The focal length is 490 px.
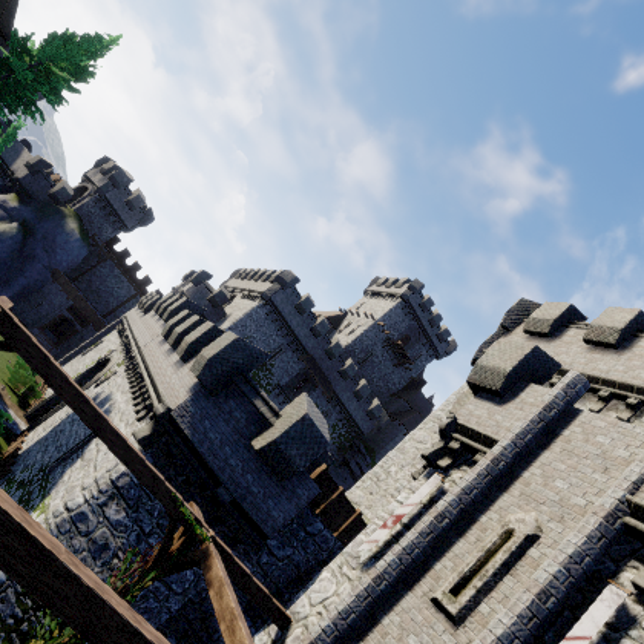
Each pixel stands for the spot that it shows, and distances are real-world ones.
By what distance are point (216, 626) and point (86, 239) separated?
46966mm

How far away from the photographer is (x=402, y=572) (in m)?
10.8

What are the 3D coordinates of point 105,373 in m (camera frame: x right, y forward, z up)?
(-12.70, 28.57, -3.03)

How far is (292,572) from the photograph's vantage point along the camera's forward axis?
16.2 m

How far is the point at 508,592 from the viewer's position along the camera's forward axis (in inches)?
371

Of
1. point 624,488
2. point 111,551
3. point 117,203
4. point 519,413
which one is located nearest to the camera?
point 624,488

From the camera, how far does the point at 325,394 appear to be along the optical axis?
53342 mm

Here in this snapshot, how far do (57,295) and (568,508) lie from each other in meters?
50.8

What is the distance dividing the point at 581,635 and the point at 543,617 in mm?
622

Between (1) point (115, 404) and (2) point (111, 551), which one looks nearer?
(2) point (111, 551)

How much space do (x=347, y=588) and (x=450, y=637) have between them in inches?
118

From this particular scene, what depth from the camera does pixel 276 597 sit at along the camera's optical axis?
52.1 feet

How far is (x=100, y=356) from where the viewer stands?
35.5m

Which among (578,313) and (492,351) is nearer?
(492,351)

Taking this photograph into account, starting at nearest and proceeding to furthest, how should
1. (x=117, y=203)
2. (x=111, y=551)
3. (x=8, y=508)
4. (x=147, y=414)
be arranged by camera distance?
(x=8, y=508), (x=111, y=551), (x=147, y=414), (x=117, y=203)

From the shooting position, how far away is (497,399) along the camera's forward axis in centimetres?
1363

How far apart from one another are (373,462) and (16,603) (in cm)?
4611

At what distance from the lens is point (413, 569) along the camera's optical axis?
36.2ft

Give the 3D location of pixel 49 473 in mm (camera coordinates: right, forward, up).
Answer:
(-10262, 18305, -5708)

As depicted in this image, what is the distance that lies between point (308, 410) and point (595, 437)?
7442mm

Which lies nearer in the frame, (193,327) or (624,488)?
(624,488)

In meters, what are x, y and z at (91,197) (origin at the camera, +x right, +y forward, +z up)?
(-24.75, 52.84, 13.33)

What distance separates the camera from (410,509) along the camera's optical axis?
12279 millimetres
